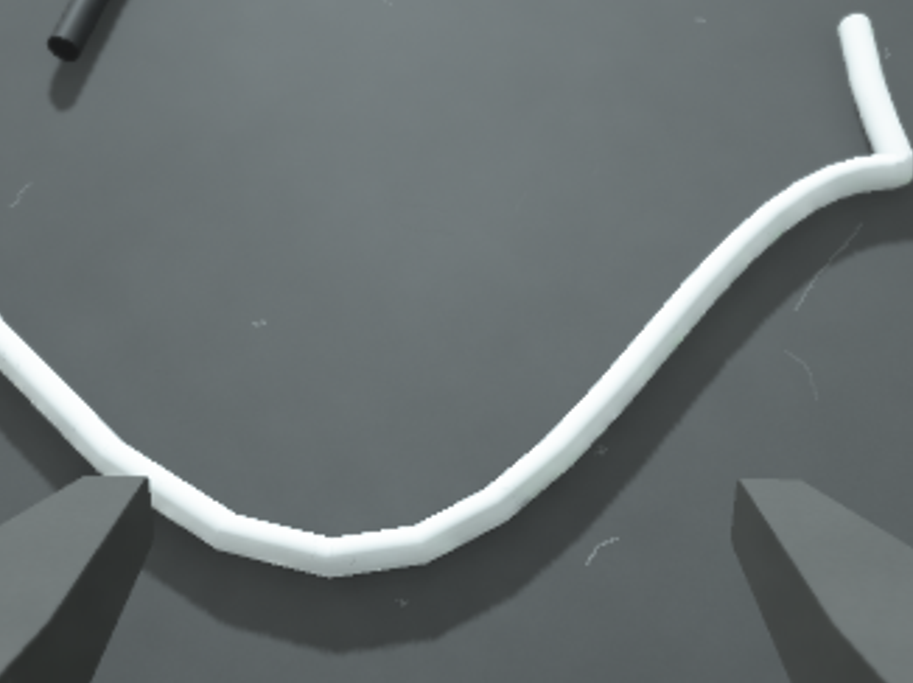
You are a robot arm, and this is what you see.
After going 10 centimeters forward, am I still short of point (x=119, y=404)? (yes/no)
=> no
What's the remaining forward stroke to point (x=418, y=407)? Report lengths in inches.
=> roughly 1.8 inches
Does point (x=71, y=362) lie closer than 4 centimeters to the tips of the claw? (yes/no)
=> no
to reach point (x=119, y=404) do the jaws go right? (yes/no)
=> no
